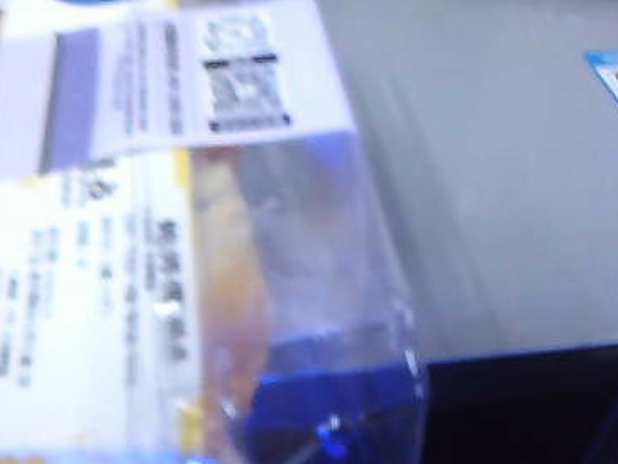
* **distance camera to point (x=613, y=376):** 19.7cm
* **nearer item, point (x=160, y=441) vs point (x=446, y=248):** point (x=160, y=441)
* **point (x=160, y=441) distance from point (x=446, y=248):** 12.4cm
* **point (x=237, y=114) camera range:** 12.9cm
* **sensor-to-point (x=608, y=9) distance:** 30.4cm
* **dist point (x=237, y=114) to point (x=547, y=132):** 14.4cm
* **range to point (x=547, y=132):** 24.2cm
